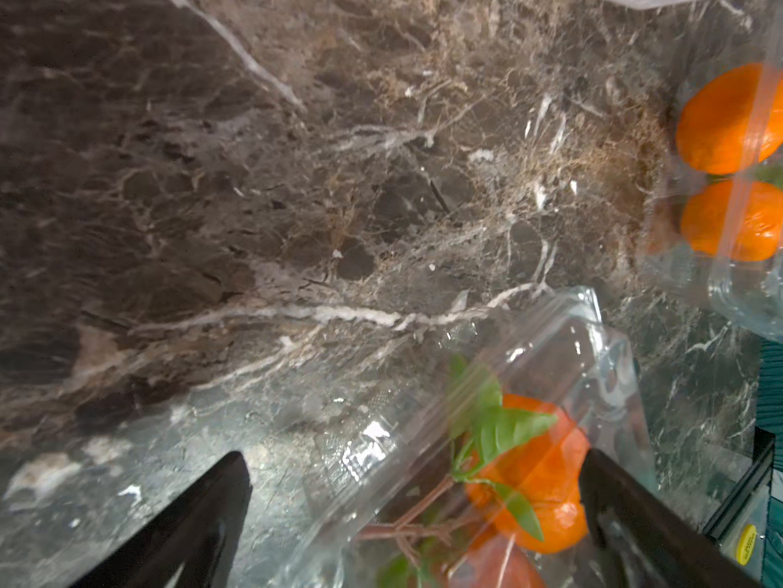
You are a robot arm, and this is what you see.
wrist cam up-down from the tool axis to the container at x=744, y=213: 1.2 inches up.
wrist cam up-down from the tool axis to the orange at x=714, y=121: 2.8 inches up.
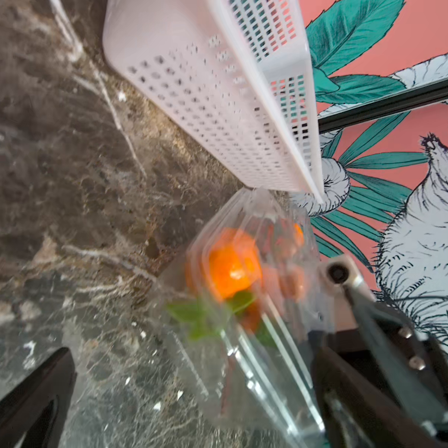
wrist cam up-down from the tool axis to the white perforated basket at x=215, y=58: 3.9 inches up.
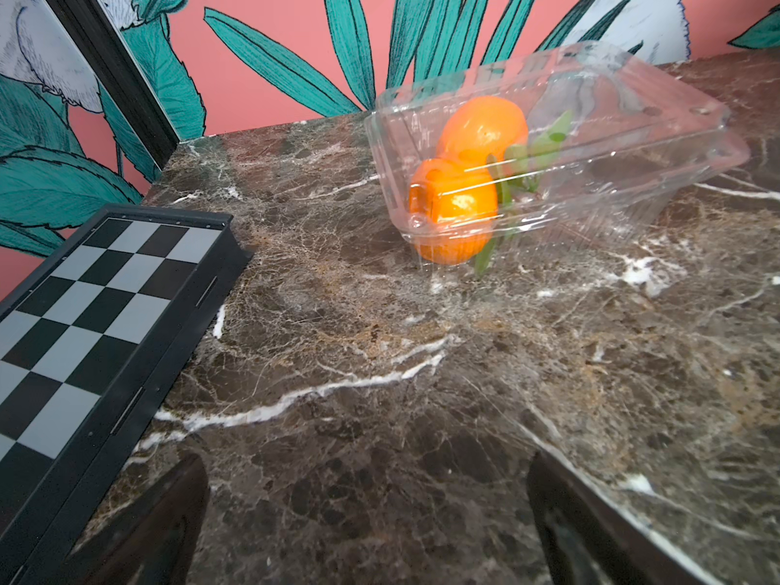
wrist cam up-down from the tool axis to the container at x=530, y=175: 2.3 inches up.
